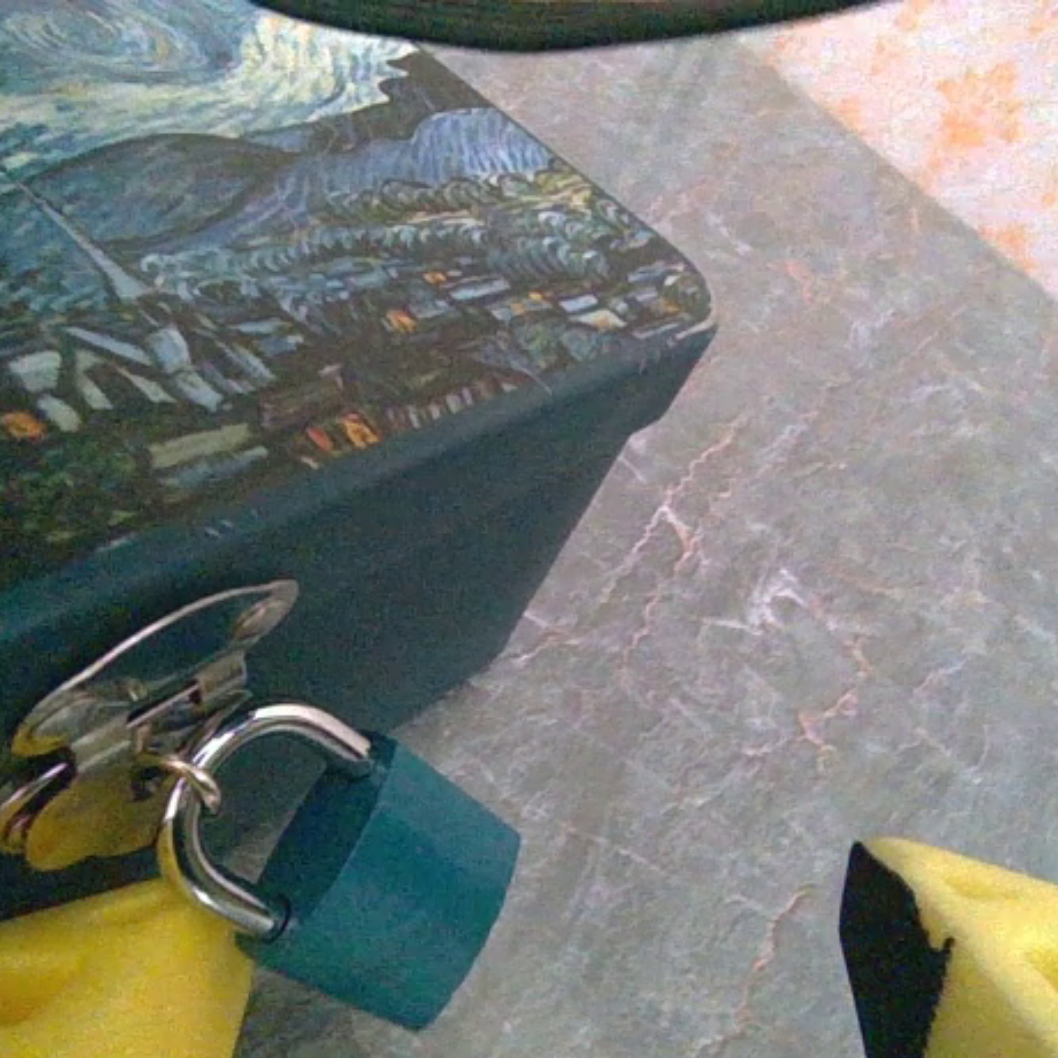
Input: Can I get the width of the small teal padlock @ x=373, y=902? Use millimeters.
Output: 23 mm
